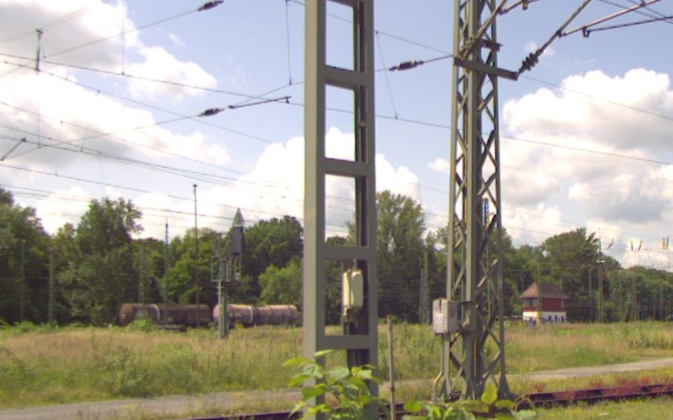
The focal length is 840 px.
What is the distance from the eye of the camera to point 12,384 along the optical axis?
1849cm

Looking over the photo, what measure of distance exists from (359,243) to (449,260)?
935 centimetres

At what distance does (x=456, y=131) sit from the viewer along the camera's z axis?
525 inches

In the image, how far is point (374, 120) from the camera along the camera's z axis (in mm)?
4073

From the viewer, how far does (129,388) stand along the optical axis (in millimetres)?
19865

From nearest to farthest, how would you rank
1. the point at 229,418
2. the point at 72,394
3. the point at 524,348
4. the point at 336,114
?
the point at 336,114 < the point at 229,418 < the point at 72,394 < the point at 524,348

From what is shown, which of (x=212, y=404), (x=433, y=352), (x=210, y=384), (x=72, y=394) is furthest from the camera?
(x=433, y=352)

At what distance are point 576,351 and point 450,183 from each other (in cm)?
2119

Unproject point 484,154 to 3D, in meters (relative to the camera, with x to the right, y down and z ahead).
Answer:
(2.41, -0.88, 13.65)

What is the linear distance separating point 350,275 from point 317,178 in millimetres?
481

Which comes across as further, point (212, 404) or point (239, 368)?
point (239, 368)

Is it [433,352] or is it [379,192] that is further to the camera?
[433,352]

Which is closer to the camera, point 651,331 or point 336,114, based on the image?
point 336,114

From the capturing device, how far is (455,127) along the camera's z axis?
1343cm

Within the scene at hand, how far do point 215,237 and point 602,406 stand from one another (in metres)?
23.4

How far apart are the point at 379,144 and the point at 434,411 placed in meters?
9.33

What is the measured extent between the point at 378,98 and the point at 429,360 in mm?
23257

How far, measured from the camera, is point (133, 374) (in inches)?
807

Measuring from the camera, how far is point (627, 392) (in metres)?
18.2

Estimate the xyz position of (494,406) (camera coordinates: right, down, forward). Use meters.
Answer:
(2.39, 2.84, 12.35)

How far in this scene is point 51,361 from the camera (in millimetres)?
20326

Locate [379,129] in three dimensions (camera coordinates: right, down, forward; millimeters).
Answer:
(214, -365, 4063)

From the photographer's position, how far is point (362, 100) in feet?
13.5
